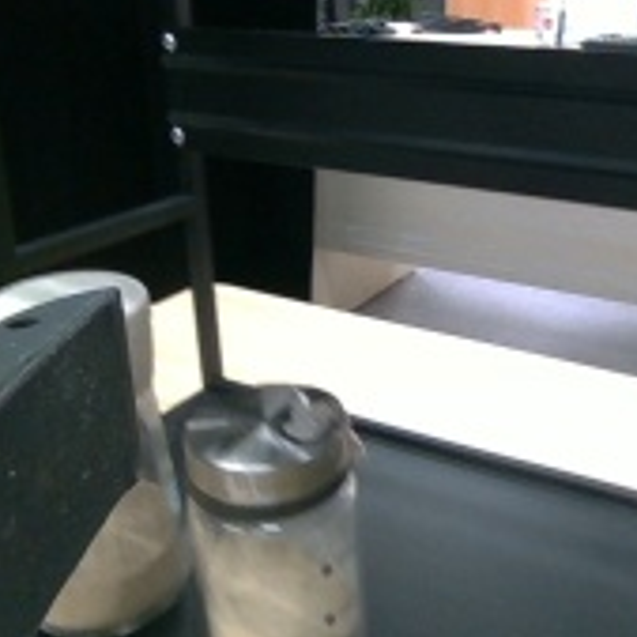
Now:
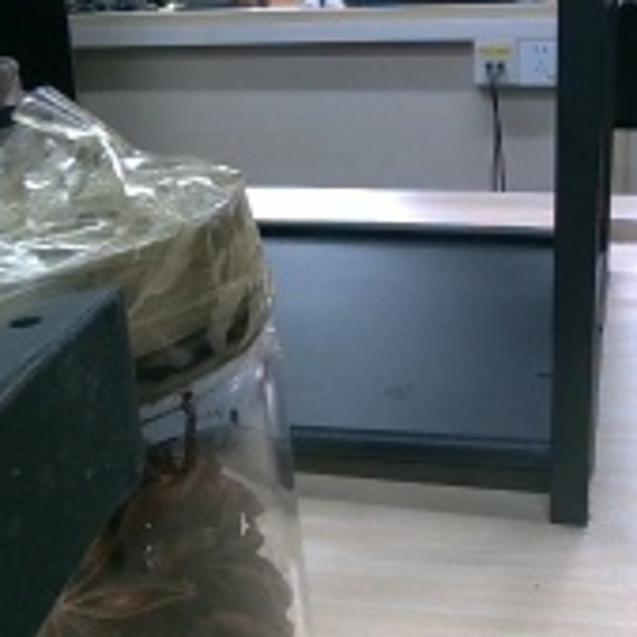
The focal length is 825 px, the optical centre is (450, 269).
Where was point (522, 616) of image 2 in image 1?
out of view
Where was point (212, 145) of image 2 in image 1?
hidden
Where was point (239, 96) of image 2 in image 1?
hidden
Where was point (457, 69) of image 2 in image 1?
out of view
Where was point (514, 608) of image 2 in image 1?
out of view
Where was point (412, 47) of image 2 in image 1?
out of view
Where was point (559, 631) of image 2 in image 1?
out of view
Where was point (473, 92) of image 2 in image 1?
out of view
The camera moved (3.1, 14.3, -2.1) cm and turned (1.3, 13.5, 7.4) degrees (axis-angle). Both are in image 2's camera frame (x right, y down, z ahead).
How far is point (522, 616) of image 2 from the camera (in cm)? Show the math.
In image 1: out of view, so can't triangulate
Depth ~ 18.4 cm
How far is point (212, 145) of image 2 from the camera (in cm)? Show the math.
In image 1: hidden, so can't triangulate
Depth ~ 195.5 cm
